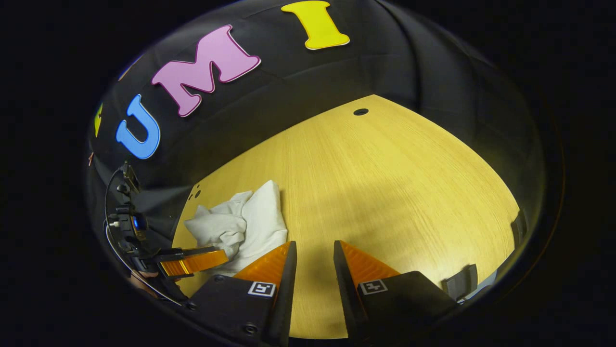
**Question:** In terms of depth, which comes first from the camera: the surface at <323, 194> or the surface at <333, 276>?
**Answer:** surface at <333, 276>

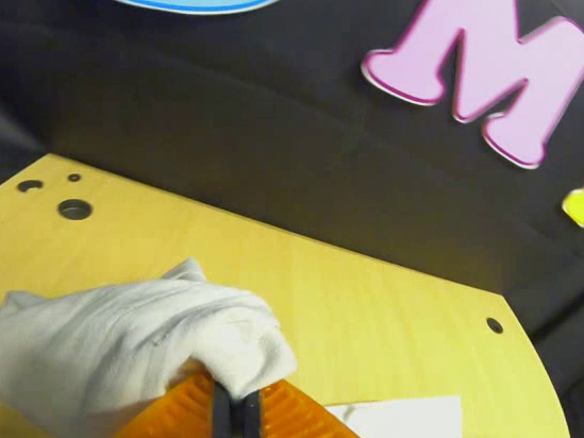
**Question:** In terms of depth, which comes first from the camera: the surface at <372, 413> or the surface at <51, 218>?
**Answer:** surface at <372, 413>

